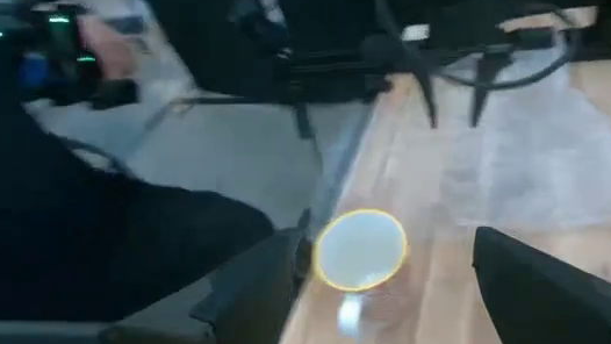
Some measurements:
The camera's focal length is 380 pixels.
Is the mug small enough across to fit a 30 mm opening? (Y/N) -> N
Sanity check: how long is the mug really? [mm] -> 117 mm
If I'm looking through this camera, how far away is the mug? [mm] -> 334 mm
